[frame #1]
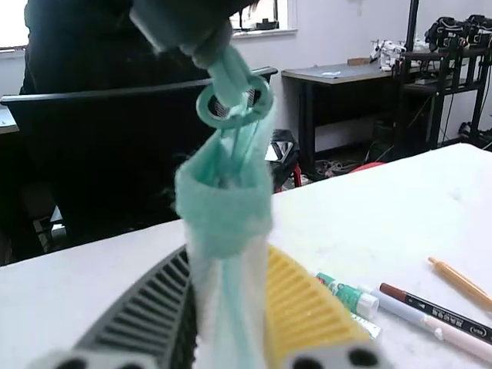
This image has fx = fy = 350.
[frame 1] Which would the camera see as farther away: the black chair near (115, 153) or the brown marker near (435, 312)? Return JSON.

{"estimate": "black chair"}

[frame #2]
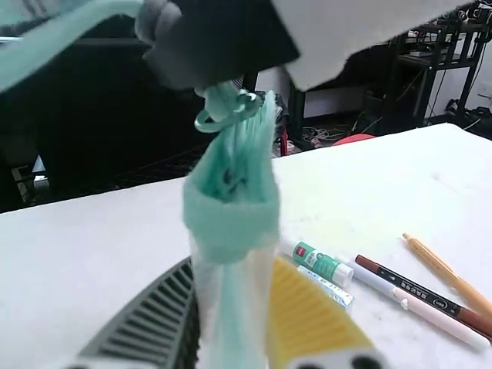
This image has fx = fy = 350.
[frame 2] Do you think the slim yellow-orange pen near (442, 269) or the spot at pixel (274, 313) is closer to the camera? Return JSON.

{"estimate": "spot at pixel (274, 313)"}

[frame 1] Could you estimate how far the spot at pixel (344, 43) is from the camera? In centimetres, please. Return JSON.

{"estimate_cm": 243.6}

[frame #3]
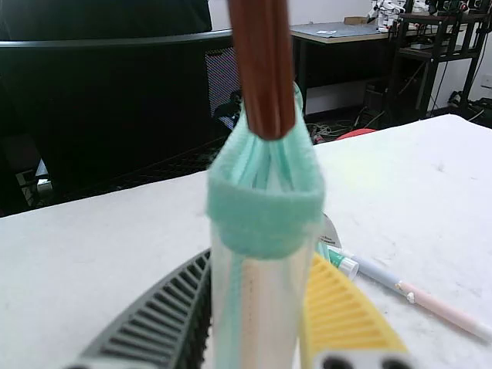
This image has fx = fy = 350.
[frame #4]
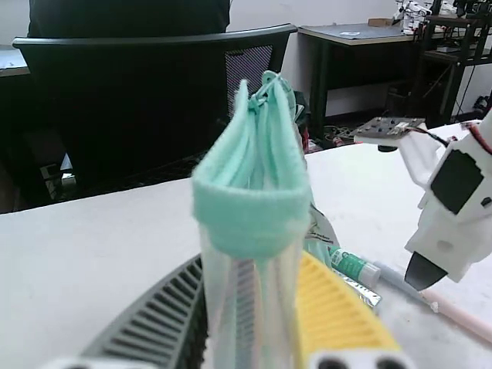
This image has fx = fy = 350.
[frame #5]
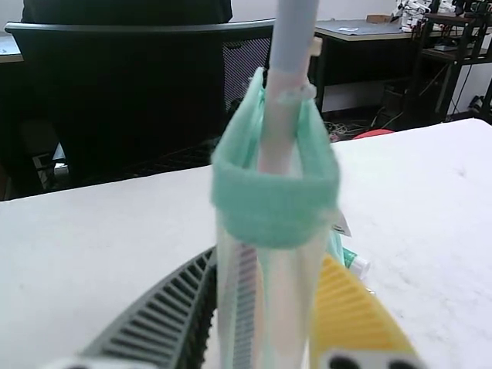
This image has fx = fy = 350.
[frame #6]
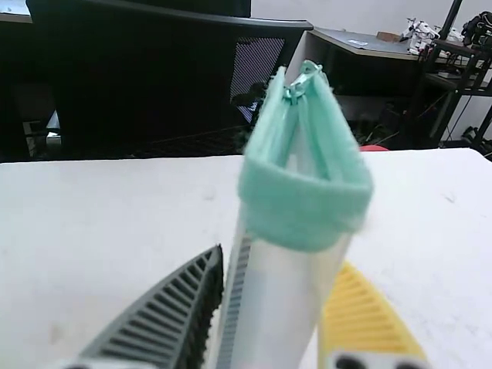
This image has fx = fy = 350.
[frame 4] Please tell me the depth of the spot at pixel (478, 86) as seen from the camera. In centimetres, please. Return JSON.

{"estimate_cm": 237.4}

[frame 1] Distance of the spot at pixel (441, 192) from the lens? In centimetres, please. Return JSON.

{"estimate_cm": 61.7}

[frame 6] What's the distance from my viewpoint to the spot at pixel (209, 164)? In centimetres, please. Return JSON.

{"estimate_cm": 50.7}

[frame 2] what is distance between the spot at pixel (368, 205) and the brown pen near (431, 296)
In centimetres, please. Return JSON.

{"estimate_cm": 17.6}

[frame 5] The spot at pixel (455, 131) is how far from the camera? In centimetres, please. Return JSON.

{"estimate_cm": 64.2}

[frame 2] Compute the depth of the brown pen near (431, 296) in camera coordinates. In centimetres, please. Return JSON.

{"estimate_cm": 33.3}

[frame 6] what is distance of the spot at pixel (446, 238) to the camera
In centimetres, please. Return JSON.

{"estimate_cm": 44.9}

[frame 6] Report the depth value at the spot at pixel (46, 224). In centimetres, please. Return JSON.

{"estimate_cm": 37.4}

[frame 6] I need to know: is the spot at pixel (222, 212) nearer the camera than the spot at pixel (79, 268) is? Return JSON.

{"estimate": false}

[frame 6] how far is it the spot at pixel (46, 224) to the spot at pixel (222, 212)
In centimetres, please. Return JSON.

{"estimate_cm": 19.0}

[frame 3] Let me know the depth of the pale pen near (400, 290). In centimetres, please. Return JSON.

{"estimate_cm": 33.7}

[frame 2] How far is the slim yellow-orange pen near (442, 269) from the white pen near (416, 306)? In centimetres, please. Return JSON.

{"estimate_cm": 7.2}

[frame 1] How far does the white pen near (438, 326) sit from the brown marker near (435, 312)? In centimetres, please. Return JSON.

{"estimate_cm": 1.5}

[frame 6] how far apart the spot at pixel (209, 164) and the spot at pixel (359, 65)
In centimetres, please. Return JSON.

{"estimate_cm": 204.0}

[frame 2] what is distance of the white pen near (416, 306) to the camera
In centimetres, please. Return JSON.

{"estimate_cm": 32.8}

